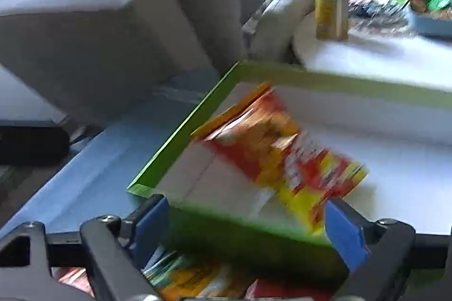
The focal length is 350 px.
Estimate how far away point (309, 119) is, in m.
0.375
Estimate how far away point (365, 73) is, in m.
0.655
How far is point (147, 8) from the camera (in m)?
0.391
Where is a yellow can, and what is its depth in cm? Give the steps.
Position in the image: (331, 1)
Opposite edges: (314, 12), (348, 13)
Apparent span = √((348 − 314)² + (13 − 12)²) = 34 px
Actual span ≈ 7.8 cm
Distance = focal length × actual span ÷ apparent span = 350 × 7.8 ÷ 34 = 80.3 cm
